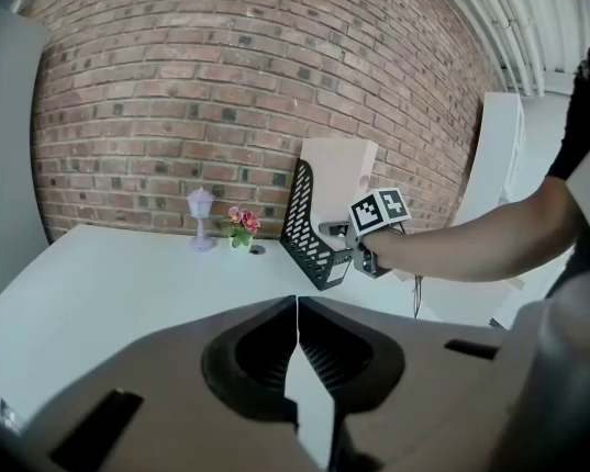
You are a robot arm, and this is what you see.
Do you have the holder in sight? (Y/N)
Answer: Y.
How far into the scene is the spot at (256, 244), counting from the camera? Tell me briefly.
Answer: Roughly 57.2 centimeters from the viewpoint.
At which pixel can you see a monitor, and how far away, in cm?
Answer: This photo doesn't show any monitor.
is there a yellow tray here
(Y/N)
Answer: N.
